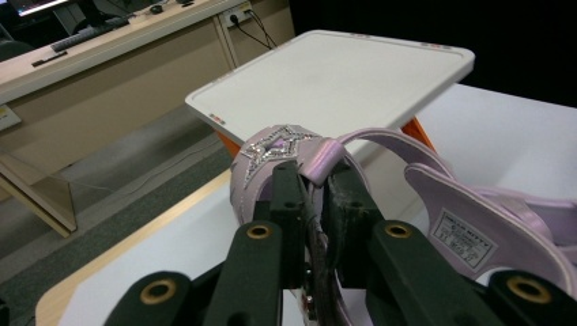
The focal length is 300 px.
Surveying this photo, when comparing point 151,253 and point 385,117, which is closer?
point 385,117

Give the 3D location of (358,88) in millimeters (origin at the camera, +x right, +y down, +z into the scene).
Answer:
(73, -77, 307)

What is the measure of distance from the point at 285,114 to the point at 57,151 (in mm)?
1470

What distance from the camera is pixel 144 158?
193.6 cm

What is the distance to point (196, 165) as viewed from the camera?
175.9cm

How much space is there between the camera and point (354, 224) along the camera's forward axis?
3.00 inches

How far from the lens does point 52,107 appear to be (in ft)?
4.086

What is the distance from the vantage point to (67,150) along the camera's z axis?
4.446 feet

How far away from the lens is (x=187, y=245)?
1.383ft

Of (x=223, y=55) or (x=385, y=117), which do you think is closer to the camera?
(x=385, y=117)

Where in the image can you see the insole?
[470,224]

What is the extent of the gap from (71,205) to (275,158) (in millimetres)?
1976

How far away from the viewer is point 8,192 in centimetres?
126.1

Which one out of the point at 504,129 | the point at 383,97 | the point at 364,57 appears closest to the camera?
the point at 383,97

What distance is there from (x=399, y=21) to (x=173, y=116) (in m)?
1.754

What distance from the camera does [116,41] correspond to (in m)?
1.295

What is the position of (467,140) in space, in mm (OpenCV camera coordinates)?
(280, -36, 459)

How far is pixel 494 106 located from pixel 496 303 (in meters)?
0.565
